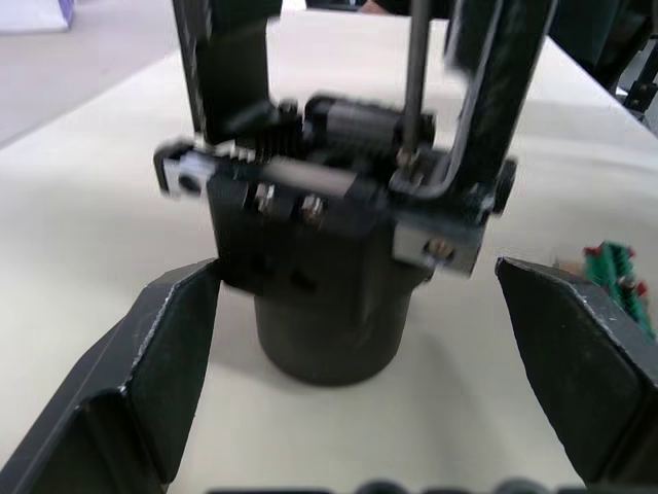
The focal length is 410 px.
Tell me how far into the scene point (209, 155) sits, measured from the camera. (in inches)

3.7

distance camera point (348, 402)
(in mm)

112

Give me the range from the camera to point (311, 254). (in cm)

8.0

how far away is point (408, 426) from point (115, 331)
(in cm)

7.7

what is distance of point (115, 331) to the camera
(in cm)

6.5

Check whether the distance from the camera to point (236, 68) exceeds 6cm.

yes

